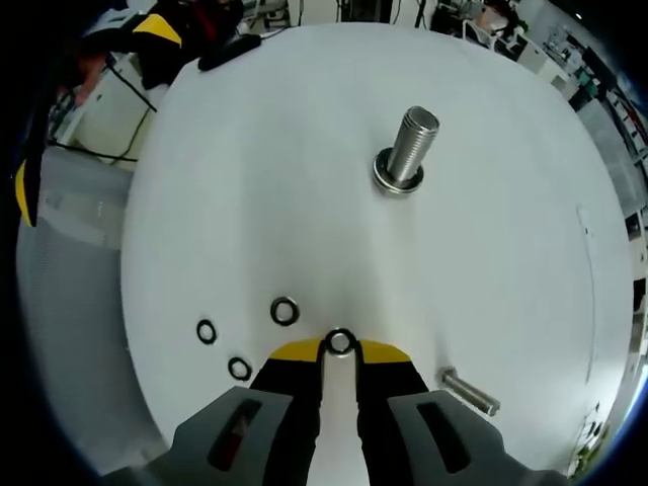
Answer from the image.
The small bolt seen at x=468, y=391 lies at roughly 8.4 cm from the camera.
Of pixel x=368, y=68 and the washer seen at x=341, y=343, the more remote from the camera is pixel x=368, y=68.
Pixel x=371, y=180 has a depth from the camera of 15.0 cm.
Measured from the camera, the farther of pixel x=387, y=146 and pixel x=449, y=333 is pixel x=387, y=146.
